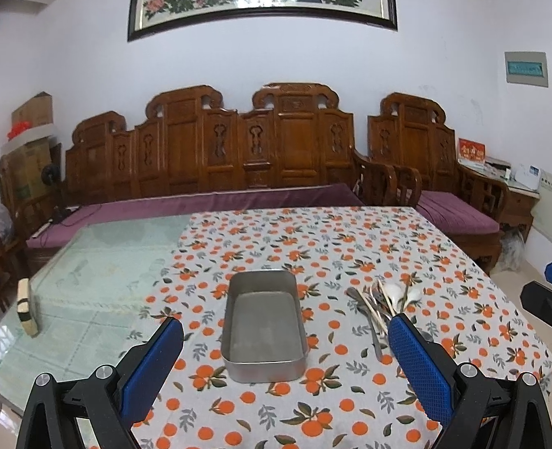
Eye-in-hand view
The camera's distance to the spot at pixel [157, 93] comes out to 138.2 cm.
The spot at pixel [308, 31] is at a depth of 125.7 cm.
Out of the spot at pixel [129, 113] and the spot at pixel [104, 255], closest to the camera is the spot at pixel [104, 255].
